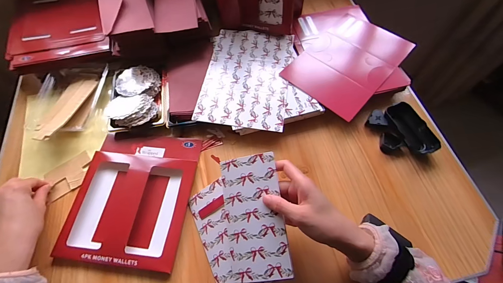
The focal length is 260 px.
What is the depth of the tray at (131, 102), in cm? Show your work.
Edge pixels: (131, 66), (131, 128)
Physical size: about 13.0 cm
Size in the image = 128 - 66 = 62 px
Depth = focal length * physical size / size in the image = 260 * 13.0 / 62 = 54.5 cm
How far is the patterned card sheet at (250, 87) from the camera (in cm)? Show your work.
Edge pixels: (254, 31), (237, 126)
Physical size: about 20.6 cm
Size in the image = sqrt((254 - 237)^2 + (126 - 31)^2) = 97 px
Depth = focal length * physical size / size in the image = 260 * 20.6 / 97 = 55.2 cm
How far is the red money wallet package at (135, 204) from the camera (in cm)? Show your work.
Edge pixels: (148, 137), (117, 266)
Physical size: about 23.2 cm
Size in the image = sqrt((148 - 117)^2 + (266 - 137)^2) = 133 px
Depth = focal length * physical size / size in the image = 260 * 23.2 / 133 = 45.4 cm
